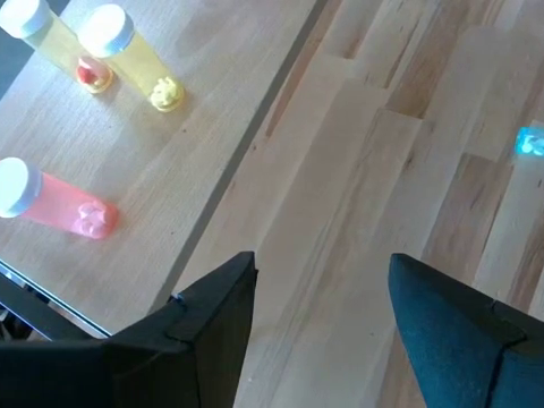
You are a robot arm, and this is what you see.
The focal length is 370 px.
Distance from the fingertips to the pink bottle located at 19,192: 14 cm.
